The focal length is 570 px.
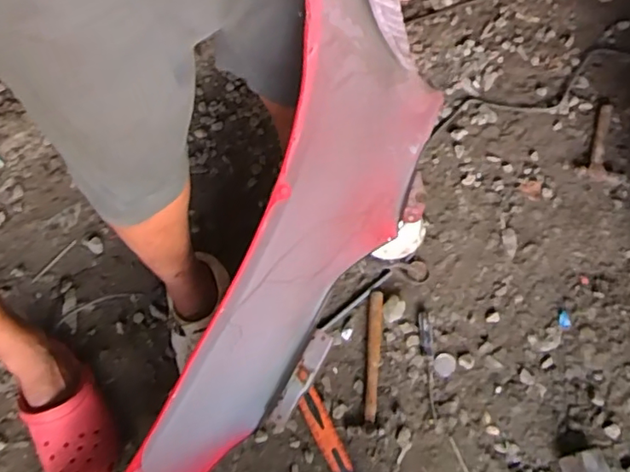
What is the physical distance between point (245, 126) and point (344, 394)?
0.567m

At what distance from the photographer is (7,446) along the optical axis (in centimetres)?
93.5

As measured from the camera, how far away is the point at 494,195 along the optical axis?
1122 millimetres

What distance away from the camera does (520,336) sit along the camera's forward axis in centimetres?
102.4

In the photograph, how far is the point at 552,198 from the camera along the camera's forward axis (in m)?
1.126

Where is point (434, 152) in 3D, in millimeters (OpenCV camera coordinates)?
(244, -171, 1155)

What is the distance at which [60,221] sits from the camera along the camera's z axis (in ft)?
3.560

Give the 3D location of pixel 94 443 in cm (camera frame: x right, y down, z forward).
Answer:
(-34.6, 32.5, 89.8)

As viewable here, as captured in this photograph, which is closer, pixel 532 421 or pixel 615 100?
pixel 532 421

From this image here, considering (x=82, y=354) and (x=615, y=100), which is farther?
(x=615, y=100)

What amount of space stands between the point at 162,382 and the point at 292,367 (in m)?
0.229

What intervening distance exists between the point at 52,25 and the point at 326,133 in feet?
1.260

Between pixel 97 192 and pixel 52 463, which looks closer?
pixel 97 192

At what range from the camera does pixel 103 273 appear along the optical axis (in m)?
1.053

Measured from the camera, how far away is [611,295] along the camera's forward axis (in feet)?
3.472

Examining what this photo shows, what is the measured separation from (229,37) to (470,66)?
0.691 meters

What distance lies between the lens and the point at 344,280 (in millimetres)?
1056

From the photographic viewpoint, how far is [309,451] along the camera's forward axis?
949mm

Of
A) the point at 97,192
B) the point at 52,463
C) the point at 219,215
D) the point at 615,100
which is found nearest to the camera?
the point at 97,192

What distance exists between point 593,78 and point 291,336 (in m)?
0.852

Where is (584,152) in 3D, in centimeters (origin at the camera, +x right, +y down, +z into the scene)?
(55.1, -17.2, 115.1)

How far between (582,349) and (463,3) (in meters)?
0.793

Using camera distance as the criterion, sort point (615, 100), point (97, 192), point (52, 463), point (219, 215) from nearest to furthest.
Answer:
point (97, 192), point (52, 463), point (219, 215), point (615, 100)
